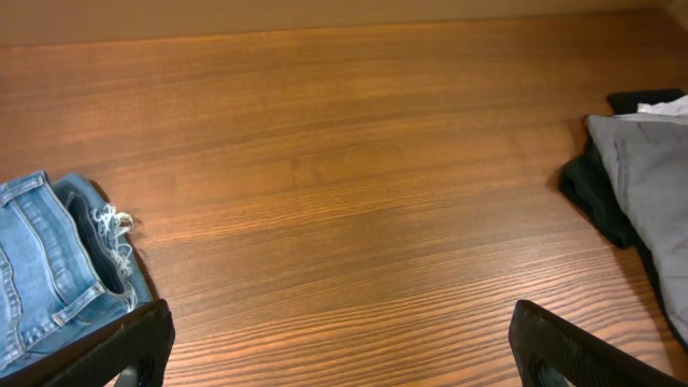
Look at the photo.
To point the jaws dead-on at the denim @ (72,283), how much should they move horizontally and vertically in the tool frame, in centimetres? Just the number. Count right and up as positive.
[-27.4, -16.1]
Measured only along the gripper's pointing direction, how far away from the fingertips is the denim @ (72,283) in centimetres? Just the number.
20.1
